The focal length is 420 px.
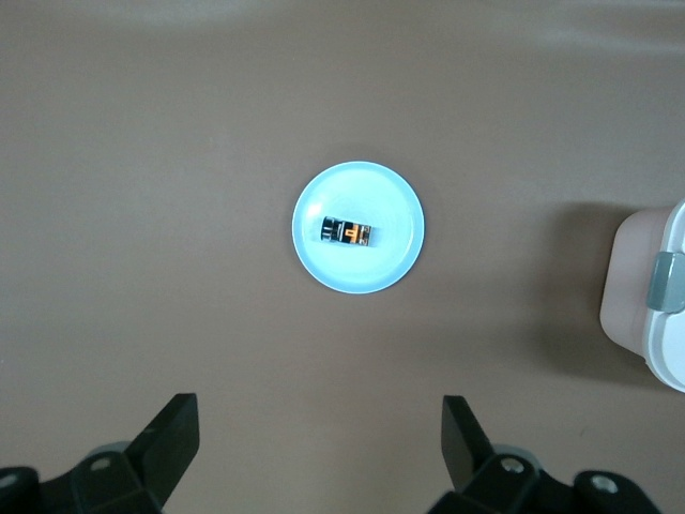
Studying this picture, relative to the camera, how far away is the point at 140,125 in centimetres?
59.7

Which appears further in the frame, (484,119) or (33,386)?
(33,386)

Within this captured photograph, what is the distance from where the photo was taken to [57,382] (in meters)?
0.63

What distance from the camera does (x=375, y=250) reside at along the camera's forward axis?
599 millimetres

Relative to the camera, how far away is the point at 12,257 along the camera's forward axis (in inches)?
24.17

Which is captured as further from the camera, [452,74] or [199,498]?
[199,498]

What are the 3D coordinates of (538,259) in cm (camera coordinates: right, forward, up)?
(28.0, 59.9, 0.3)

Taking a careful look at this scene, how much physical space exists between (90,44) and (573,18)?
2.244 feet

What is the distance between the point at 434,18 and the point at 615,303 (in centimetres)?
46.4

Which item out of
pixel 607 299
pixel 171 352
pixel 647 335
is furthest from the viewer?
pixel 171 352

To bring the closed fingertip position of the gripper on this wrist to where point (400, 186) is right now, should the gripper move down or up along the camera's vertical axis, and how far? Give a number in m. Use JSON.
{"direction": "up", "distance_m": 0.167}

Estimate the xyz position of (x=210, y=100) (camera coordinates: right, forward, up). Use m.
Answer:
(-0.195, 0.592, 0.231)

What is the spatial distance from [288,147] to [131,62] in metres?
0.26

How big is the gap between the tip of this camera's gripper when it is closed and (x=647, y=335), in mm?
457

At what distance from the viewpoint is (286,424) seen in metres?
0.62

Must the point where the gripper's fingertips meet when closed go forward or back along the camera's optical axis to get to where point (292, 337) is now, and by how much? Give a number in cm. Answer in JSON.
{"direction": "forward", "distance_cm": 45.0}

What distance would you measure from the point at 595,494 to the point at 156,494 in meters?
0.12

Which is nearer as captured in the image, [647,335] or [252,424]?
[647,335]

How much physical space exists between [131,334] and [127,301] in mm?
50

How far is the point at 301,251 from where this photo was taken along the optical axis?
0.59 metres

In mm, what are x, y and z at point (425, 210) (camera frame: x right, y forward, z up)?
(114, 598, 73)

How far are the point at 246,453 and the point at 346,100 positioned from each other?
1.788ft

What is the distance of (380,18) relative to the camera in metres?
0.58

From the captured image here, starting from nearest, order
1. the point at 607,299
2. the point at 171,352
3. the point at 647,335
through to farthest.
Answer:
the point at 647,335 < the point at 607,299 < the point at 171,352

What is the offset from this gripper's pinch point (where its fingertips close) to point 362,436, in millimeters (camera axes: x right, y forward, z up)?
(35, 459, -201)

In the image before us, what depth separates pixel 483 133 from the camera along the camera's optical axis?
588 mm

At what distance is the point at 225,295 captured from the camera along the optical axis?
612 millimetres
